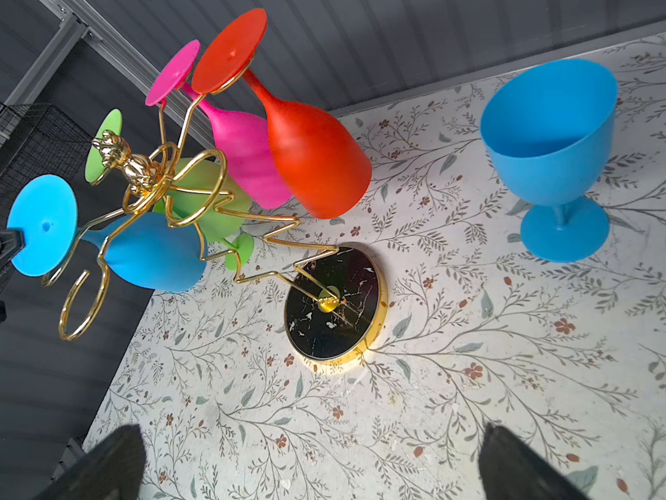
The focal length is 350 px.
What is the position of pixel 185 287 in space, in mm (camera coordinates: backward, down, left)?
(-387, 39, 170)

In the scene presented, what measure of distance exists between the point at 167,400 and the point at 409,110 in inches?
24.32

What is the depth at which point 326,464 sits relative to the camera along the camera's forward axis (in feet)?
1.308

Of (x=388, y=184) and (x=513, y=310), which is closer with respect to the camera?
(x=513, y=310)

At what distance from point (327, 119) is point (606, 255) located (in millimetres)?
289

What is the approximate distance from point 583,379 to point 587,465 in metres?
0.062

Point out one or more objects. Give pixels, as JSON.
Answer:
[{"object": "blue wine glass", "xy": [151, 254]}, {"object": "wine glass rack", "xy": [143, 176]}]

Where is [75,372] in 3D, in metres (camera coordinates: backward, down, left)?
(-0.709, 0.243, 0.550)

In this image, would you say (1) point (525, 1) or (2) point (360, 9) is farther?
(2) point (360, 9)

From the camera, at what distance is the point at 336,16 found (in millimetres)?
550

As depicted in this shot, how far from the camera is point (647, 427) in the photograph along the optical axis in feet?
0.924

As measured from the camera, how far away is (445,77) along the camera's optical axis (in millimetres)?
590

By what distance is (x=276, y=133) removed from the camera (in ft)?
0.996

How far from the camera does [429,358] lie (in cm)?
38.9

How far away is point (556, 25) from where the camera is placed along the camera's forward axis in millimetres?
475

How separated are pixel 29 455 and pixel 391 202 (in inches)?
32.53

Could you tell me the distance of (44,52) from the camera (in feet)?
2.056

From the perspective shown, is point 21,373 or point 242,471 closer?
point 242,471
